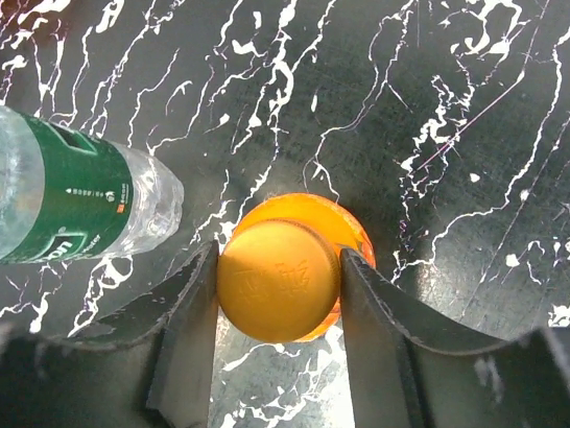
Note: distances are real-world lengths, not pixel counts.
Straight-line distance, point <272, 176> to point <155, 409>: 0.194 m.
The photo places point <517, 86> at a depth of 0.221 m.
distance from point <517, 86> to point <532, 24> is roughly 0.035 m
Of point <31, 49> and point <166, 350>, nearest the camera position is point <166, 350>.
The distance from point <266, 264> to point <166, 350> is 0.056 m.
Of point <155, 409> and point <532, 24>, the one sitting further away is point <532, 24>.
In this image, the depth of point <272, 176> is roughly 0.255 m.
